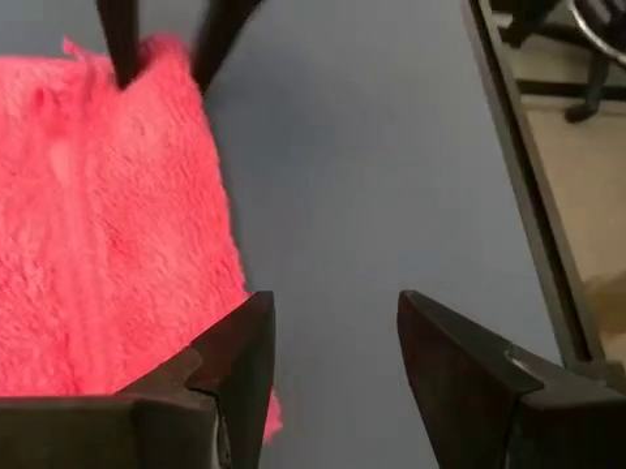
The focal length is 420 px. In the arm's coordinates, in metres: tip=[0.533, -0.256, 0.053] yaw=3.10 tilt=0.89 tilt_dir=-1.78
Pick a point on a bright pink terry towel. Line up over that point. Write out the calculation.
Bright pink terry towel: pixel (60, 269)
Going straight down, the gripper lands at: (302, 352)
Offset right in the image ≈ -0.081 m
Offset up in the image ≈ 0.021 m
Image right, in the arm's axes = (cos(yaw), sin(yaw)) = (cos(3.10), sin(3.10)) = (-0.999, 0.042)
Image up, in the arm's axes = (-sin(yaw), cos(yaw)) = (-0.042, -0.999)
Move = offset right × image right + offset up × image up = -0.081 × (-0.999, 0.042) + 0.021 × (-0.042, -0.999) = (0.080, -0.024) m
Goal = tip + move = (0.533, -0.256) + (0.080, -0.024) = (0.613, -0.280) m
Length of the move = √(0.080² + (-0.024)²) = 0.084 m
Lined up to begin with (within 0.02 m)? 0.084 ≥ 0.02, so no
